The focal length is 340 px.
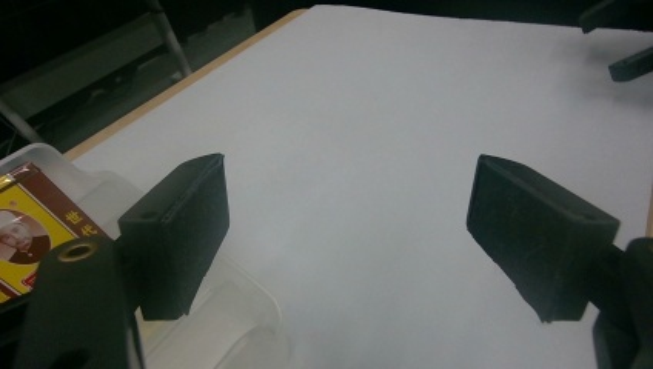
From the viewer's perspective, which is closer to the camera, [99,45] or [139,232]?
[139,232]

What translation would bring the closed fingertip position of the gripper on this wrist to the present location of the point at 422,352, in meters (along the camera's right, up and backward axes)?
(0.048, -0.099, -0.089)

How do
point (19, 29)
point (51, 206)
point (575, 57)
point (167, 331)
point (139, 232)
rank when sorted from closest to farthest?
point (139, 232), point (51, 206), point (167, 331), point (575, 57), point (19, 29)

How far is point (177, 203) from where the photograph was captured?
0.075 m

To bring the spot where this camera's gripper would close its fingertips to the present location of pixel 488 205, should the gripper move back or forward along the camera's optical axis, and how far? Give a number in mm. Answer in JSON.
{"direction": "back", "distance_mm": 18}

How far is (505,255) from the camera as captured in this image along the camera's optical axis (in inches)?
3.45

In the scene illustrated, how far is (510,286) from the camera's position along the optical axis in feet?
0.723

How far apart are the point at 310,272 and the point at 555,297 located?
0.188m

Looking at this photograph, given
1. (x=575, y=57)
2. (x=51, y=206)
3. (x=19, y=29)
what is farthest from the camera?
(x=19, y=29)

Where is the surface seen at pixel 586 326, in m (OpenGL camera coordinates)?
(0.155, -0.085, -0.198)

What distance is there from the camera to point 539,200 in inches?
2.97

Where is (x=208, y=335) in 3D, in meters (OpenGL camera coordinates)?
(-0.078, -0.101, -0.221)

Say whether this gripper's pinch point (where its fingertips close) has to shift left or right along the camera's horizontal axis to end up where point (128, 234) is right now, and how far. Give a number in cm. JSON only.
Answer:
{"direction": "left", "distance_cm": 5.1}

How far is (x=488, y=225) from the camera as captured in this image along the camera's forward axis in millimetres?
94

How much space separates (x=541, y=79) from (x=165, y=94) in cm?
49.3

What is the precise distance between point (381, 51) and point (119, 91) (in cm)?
196.1

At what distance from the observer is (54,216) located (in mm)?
178

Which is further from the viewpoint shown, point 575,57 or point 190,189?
point 575,57

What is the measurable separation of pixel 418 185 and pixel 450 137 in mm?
72

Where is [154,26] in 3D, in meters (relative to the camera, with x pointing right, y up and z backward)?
(-0.832, 0.766, -1.606)

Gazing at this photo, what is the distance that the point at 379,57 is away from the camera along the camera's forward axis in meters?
0.451

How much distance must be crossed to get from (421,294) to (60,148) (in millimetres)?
1919

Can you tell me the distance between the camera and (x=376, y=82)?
1.349 feet

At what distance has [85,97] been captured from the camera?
1824mm

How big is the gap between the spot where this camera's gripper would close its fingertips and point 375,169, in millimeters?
202

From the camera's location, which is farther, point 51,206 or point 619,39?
point 619,39

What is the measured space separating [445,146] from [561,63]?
204mm
